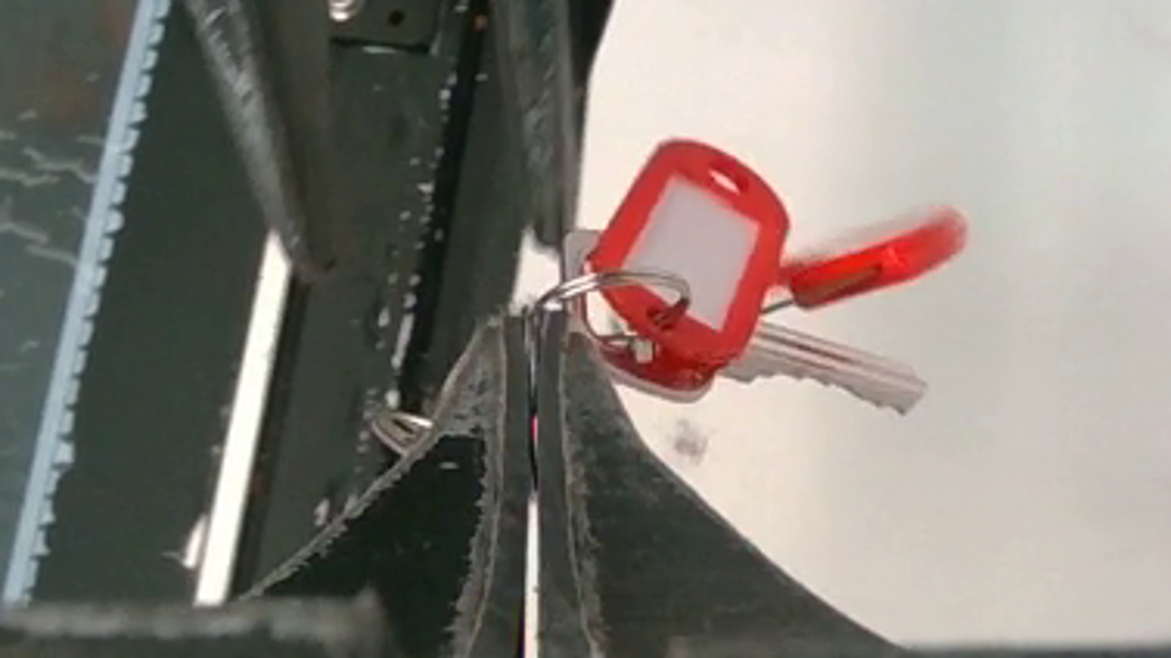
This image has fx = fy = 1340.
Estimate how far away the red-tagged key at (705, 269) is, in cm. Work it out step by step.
Physical size: about 2.3 cm
Edge pixels: (617, 214), (764, 307)
Apparent size = sqrt((764 - 617)^2 + (307 - 214)^2) = 174 px
Depth = focal length * physical size / apparent size = 1340 * 2.3 / 174 = 17.7 cm
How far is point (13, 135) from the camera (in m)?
0.516
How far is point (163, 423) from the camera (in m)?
0.490
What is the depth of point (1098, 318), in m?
0.491
